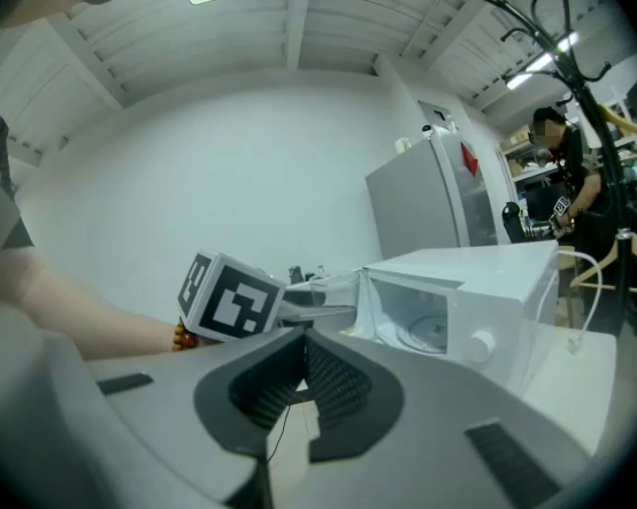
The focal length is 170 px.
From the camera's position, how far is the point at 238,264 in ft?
0.42

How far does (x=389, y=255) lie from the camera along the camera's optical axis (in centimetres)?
107.1

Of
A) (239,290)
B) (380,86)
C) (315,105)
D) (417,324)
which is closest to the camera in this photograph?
(239,290)

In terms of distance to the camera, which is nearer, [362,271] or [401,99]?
[362,271]

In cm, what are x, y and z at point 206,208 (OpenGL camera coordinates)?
(-69.4, 27.8, -92.7)

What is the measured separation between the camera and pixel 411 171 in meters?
0.75

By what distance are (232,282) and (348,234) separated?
104.5cm

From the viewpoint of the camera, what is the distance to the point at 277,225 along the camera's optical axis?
1025 millimetres

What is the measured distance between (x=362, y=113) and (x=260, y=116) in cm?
84.8

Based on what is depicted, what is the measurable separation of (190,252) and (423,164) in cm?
135.6

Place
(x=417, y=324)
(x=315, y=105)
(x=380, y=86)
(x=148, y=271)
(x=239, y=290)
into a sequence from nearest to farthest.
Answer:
(x=239, y=290) < (x=417, y=324) < (x=148, y=271) < (x=315, y=105) < (x=380, y=86)

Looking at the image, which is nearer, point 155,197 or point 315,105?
point 155,197

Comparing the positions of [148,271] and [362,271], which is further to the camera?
[148,271]

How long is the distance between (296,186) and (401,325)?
0.94m

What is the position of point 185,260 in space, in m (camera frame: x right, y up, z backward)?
(-0.811, -0.048, -0.898)

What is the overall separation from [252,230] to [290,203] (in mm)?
287

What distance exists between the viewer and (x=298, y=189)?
3.456ft

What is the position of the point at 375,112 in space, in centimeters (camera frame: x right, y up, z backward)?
(52.4, 124.0, -121.4)

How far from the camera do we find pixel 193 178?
0.90m

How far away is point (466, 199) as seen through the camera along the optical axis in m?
0.60

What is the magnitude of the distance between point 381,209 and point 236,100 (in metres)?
1.36

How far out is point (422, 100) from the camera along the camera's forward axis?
109.1cm

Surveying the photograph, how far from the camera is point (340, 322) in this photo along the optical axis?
200 mm
